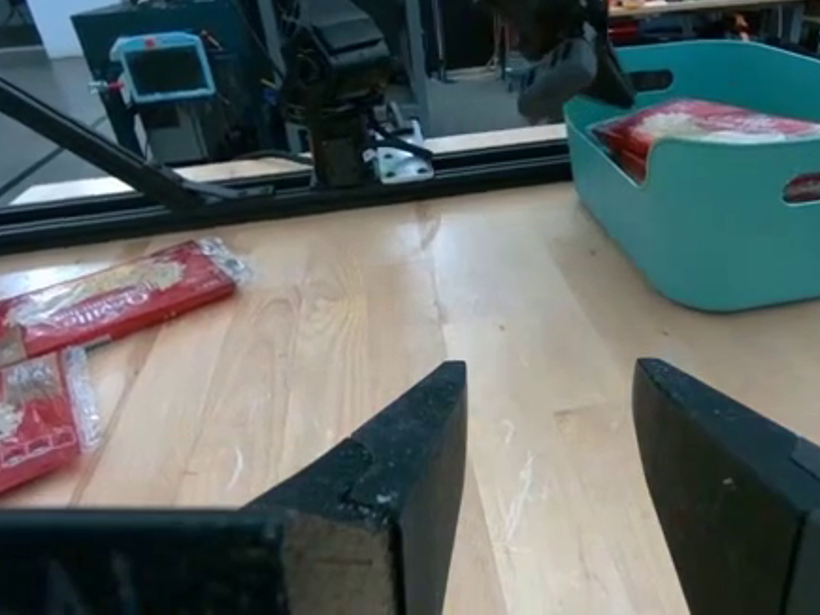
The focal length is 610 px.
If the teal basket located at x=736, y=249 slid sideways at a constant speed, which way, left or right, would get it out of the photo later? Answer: left
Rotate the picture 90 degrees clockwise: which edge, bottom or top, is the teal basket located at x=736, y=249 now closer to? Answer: bottom
